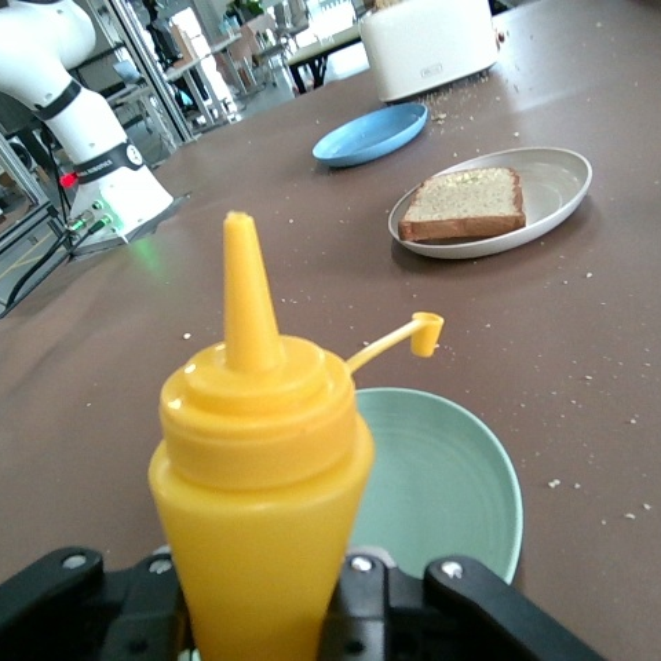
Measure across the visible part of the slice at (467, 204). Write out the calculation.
True size ≈ 11.0 cm
Edges: (405, 214), (521, 197)
Apparent size = √((521 - 405)² + (214 - 197)²) = 117 px
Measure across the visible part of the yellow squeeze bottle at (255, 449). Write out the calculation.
True size ≈ 3.8 cm
Edges: (160, 413), (362, 490)
Apparent size = √((362 - 160)² + (490 - 413)²) = 216 px
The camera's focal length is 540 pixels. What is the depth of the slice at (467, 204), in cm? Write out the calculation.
Distance from the camera = focal length × true size / apparent size = 540 × 11.0 / 117 = 50.8 cm
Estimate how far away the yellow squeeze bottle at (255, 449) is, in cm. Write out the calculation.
Distance from the camera = focal length × true size / apparent size = 540 × 3.8 / 216 = 9.5 cm
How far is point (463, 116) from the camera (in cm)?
83.7
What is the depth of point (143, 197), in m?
1.022
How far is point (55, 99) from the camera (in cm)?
90.4
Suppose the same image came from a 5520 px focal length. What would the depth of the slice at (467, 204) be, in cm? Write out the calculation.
Distance from the camera = focal length × true size / apparent size = 5520 × 11.0 / 117 = 519.0 cm
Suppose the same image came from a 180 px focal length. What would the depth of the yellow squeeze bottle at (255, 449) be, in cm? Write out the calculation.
Distance from the camera = focal length × true size / apparent size = 180 × 3.8 / 216 = 3.2 cm
